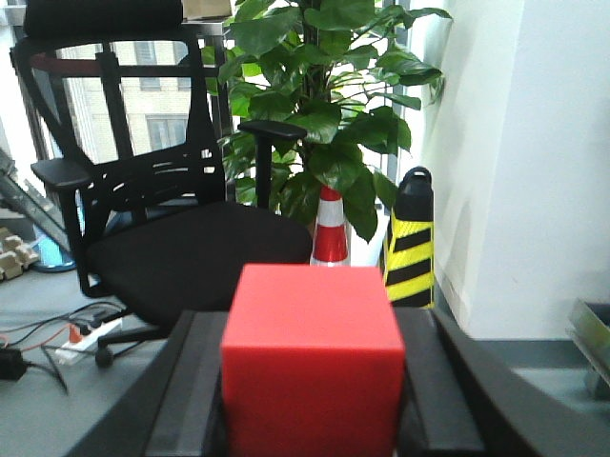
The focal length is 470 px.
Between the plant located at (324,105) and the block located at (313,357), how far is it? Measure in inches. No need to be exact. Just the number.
55
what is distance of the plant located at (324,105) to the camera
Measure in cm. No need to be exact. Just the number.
144
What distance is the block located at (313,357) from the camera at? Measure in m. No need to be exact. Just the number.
0.08
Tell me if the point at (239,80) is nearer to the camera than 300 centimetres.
Yes
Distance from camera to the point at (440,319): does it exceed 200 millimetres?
No
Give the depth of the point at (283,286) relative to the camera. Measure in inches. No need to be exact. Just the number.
4
